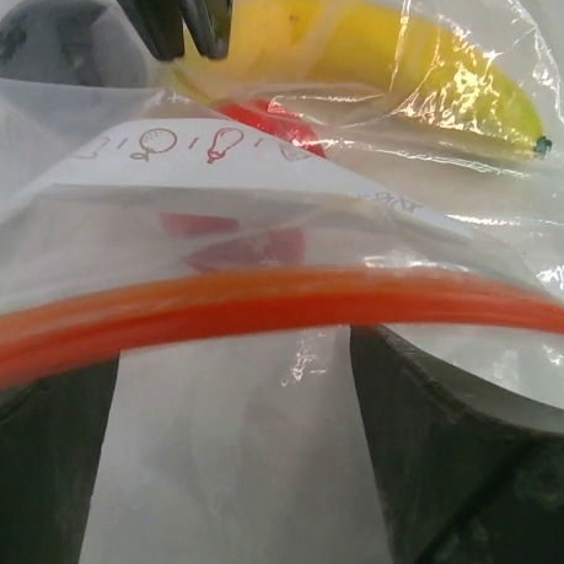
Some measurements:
Between the white label and the yellow banana, the end effector is closest to the white label.
